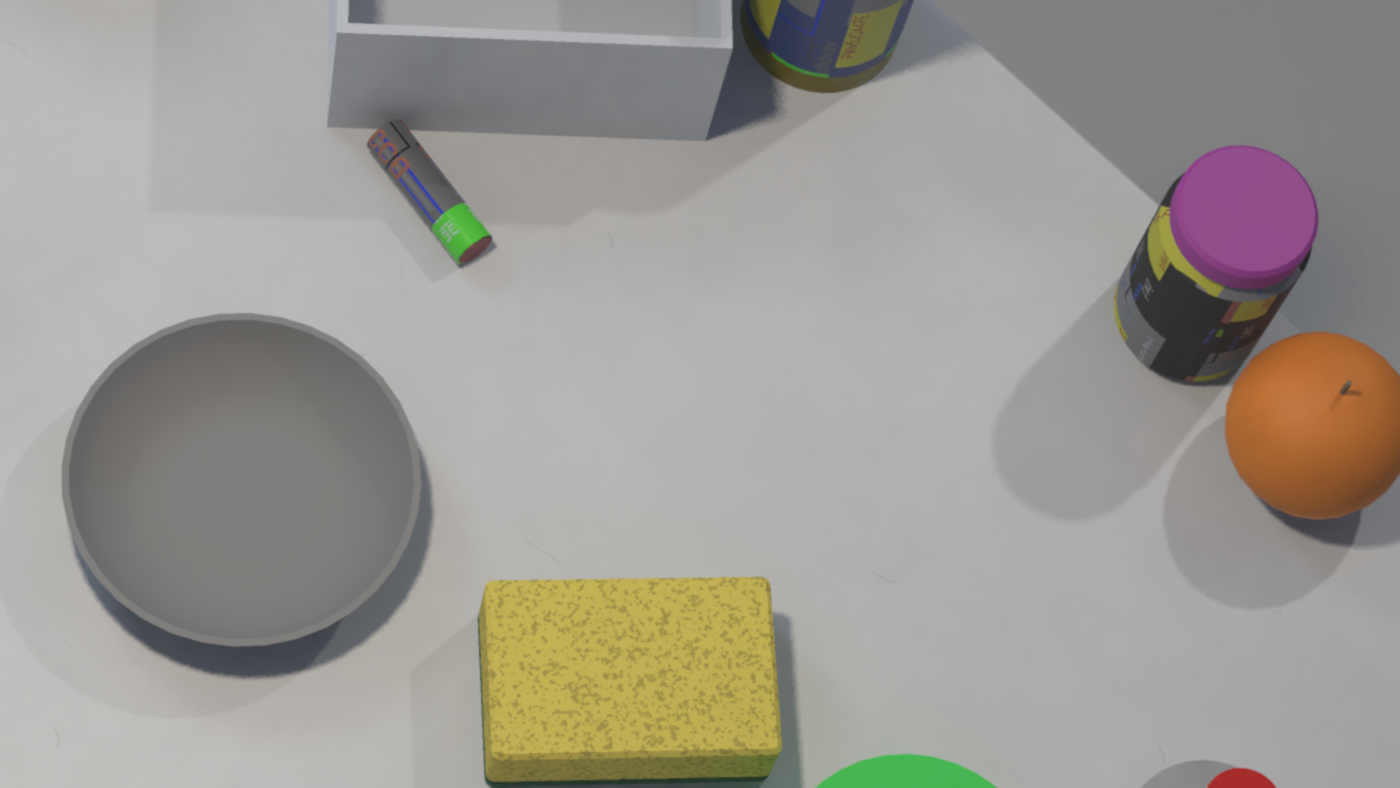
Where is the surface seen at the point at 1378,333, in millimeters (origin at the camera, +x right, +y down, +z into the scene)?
(420, -37, 2548)

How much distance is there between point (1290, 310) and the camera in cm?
254.6

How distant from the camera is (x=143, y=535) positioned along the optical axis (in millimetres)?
1646

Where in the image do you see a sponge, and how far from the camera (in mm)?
(628,681), 1614 mm

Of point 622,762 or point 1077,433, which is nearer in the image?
point 622,762

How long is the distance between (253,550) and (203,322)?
0.309ft

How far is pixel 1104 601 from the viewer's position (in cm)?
169.4

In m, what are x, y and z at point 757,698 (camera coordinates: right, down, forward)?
(0.023, 0.120, 1.618)

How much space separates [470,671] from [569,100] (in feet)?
0.805

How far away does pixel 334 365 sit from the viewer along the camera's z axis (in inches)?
65.59

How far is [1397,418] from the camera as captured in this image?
1.673m

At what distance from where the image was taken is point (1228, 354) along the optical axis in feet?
5.607

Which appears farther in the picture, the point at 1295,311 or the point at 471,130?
the point at 1295,311

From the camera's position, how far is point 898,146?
176.3cm

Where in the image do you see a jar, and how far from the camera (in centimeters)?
(1216, 263), 163.9 centimeters

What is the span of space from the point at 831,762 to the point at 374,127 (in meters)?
0.332

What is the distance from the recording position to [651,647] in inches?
63.80

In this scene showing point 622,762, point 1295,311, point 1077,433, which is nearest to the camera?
point 622,762

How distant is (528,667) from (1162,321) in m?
0.304
